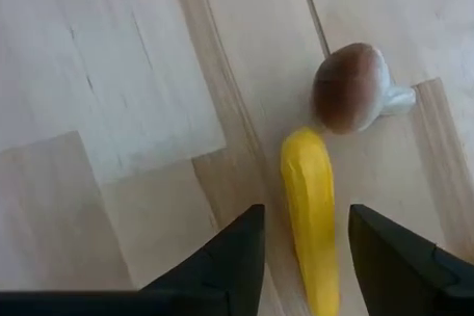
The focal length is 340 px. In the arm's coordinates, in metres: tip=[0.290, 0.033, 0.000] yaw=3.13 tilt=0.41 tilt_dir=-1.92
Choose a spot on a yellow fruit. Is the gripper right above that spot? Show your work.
Yellow fruit: pixel (304, 157)
Where the gripper would land: (315, 222)
Error right in the picture ≈ -0.004 m
Error up in the picture ≈ 0.021 m
Picture right, in the arm's axes = (cos(yaw), sin(yaw)) = (cos(3.13), sin(3.13)) = (-1.000, 0.012)
Picture up, in the arm's axes = (-sin(yaw), cos(yaw)) = (-0.012, -1.000)
Move = error right * picture right + error up * picture up = -0.004 * (-1.000, 0.012) + 0.021 * (-0.012, -1.000) = (0.004, -0.021) m
Target = tip + move = (0.290, 0.033) + (0.004, -0.021) = (0.294, 0.012) m
Distance to move = sqrt(0.004^2 + (-0.021)^2) = 0.021 m
Lined up (within 0.02 m)? 0.021 >= 0.02, so no
